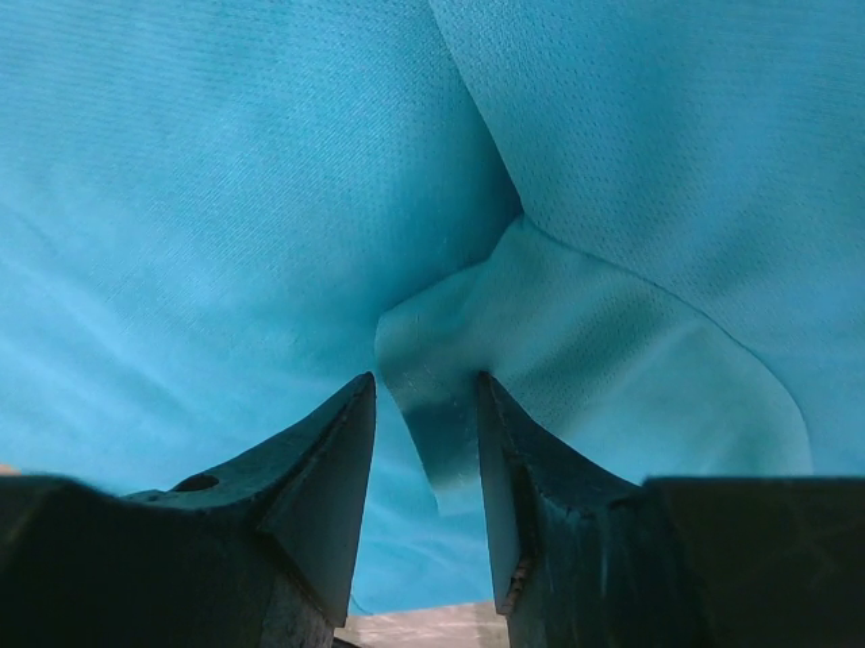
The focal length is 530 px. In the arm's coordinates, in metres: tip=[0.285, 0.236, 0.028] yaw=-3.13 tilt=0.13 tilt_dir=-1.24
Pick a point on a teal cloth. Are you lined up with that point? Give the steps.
Teal cloth: pixel (596, 201)
Where the gripper would land: (424, 387)
Gap right in the picture ≈ 0.039 m
Gap up in the picture ≈ 0.055 m
Picture right, in the arm's axes = (cos(yaw), sin(yaw)) = (cos(-3.13), sin(-3.13)) = (-1.000, -0.012)
Picture up, in the arm's axes = (-sin(yaw), cos(yaw)) = (0.012, -1.000)
Move = gap right × picture right + gap up × picture up = 0.039 × (-1.000, -0.012) + 0.055 × (0.012, -1.000) = (-0.038, -0.055) m
New position = tip + move = (0.285, 0.236) + (-0.038, -0.055) = (0.247, 0.181) m
Distance to move = √((-0.038)² + (-0.055)²) = 0.067 m
Lined up (within 0.02 m)? 0.067 ≥ 0.02, so no
